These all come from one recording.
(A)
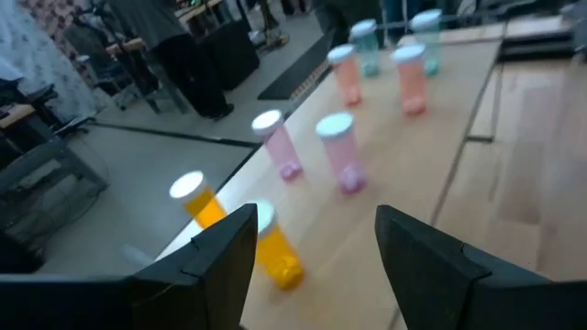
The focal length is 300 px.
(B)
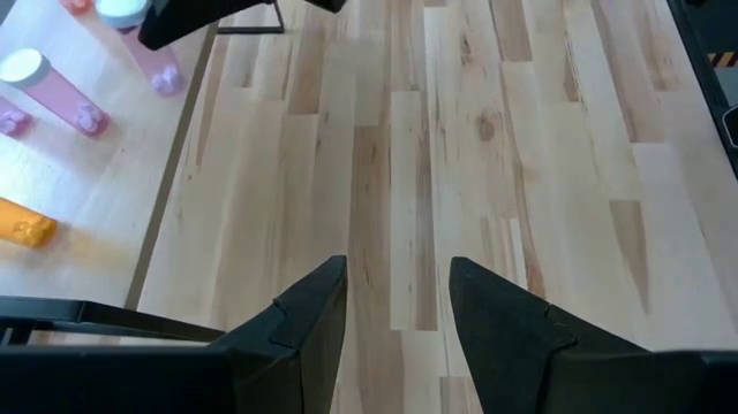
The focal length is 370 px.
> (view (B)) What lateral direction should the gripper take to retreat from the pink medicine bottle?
right
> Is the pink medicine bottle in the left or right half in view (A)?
right
